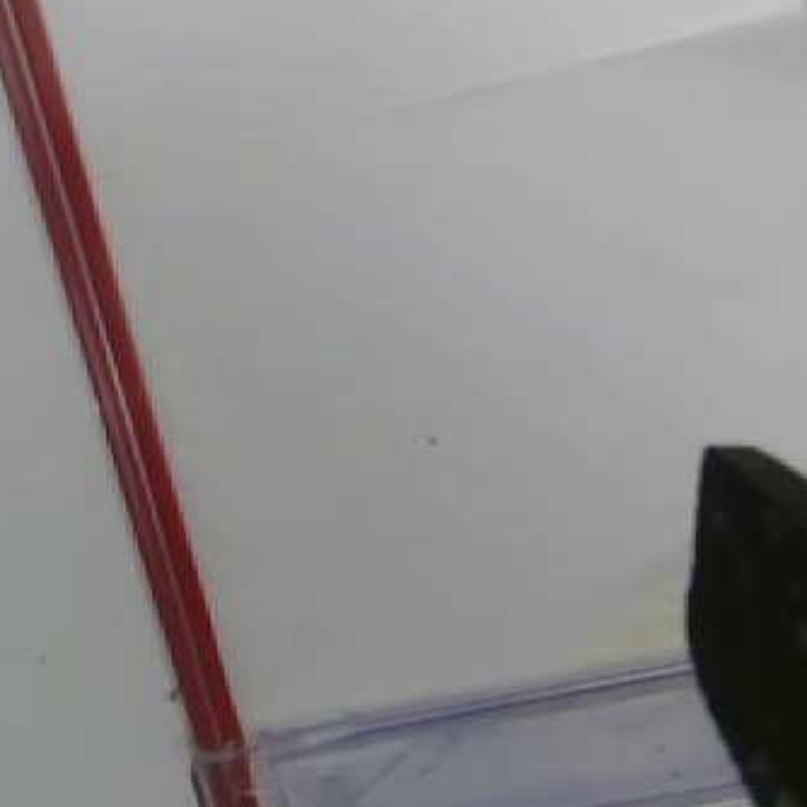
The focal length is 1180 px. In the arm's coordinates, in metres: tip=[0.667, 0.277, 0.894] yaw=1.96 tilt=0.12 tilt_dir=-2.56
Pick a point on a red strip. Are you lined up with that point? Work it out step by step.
Red strip: pixel (201, 675)
Going straight down, the gripper lands at: (332, 260)
Offset right in the picture ≈ -0.028 m
Offset up in the picture ≈ -0.093 m
Picture right, in the arm's axes = (cos(yaw), sin(yaw)) = (cos(1.96), sin(1.96)) = (-0.379, 0.925)
Picture up, in the arm's axes = (-sin(yaw), cos(yaw)) = (-0.925, -0.379)
Move = offset right × picture right + offset up × picture up = -0.028 × (-0.379, 0.925) + (-0.093) × (-0.925, -0.379) = (0.097, 0.009) m
New position = tip + move = (0.667, 0.277) + (0.097, 0.009) = (0.764, 0.286) m
Distance to move = √(0.097² + 0.009²) = 0.097 m
Lined up (within 0.02 m)? 0.097 ≥ 0.02, so no
